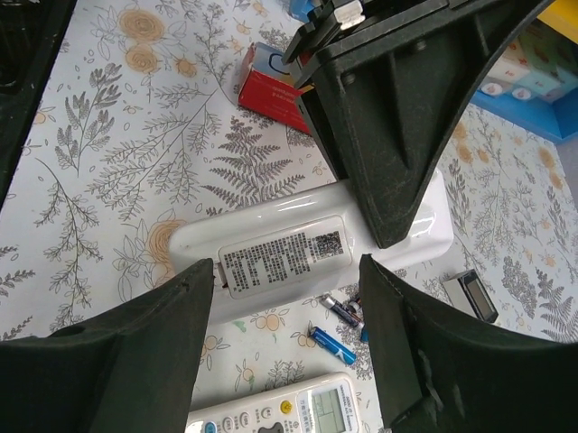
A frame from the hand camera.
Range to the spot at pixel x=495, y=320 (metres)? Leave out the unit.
0.387
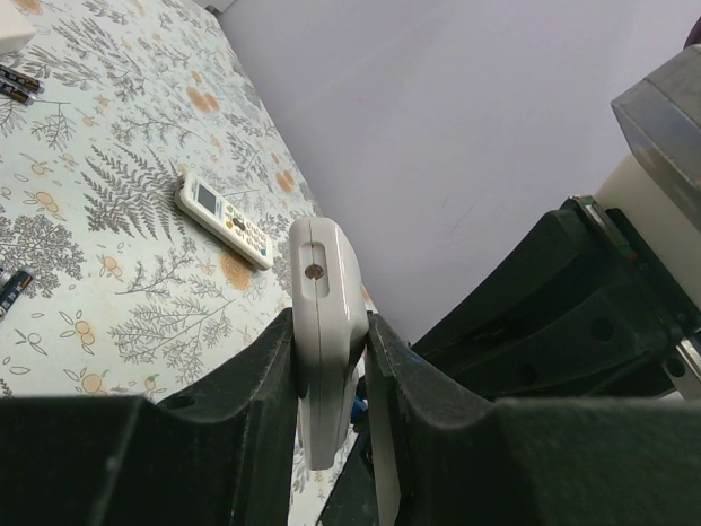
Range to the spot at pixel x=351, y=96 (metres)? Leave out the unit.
0.821
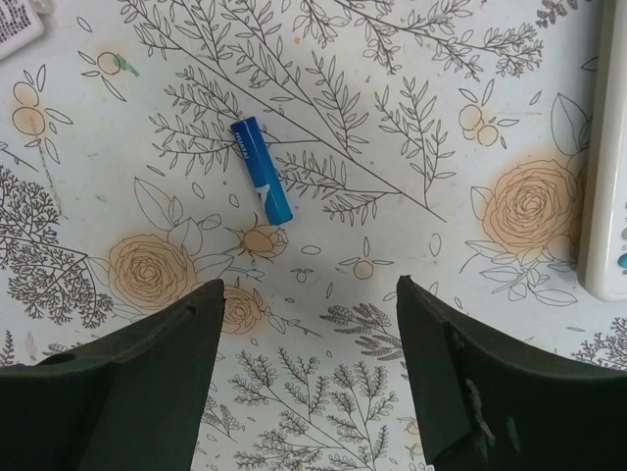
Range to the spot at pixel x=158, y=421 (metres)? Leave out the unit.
0.086
